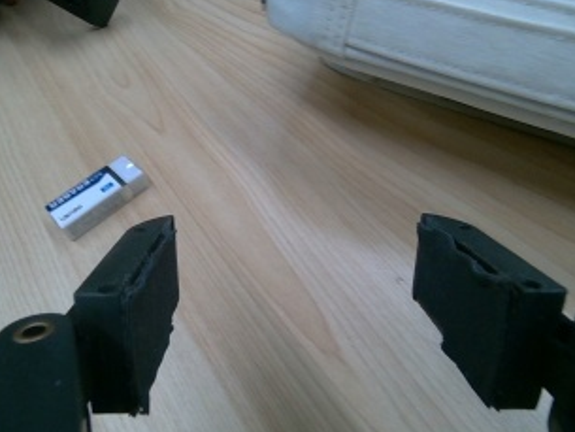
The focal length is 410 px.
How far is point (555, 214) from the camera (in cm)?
17.0
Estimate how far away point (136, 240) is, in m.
0.087
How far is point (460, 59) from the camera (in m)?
0.131
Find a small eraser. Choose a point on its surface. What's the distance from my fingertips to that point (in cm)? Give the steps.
Where the fingertips would meet: at (293, 236), depth ~ 11.2 cm
Small eraser: at (98, 195), depth ~ 18.0 cm
Forward = object depth - fingertip depth = 18.0 - 11.2 = 6.8 cm
Right of the fingertips ~ -8.0 cm
Down from the fingertips ~ -1.4 cm
Distance = sqrt(forward**2 + right**2 + down**2) = sqrt(6.8**2 + (-8.0)**2 + (-1.4)**2) = 10.6 cm
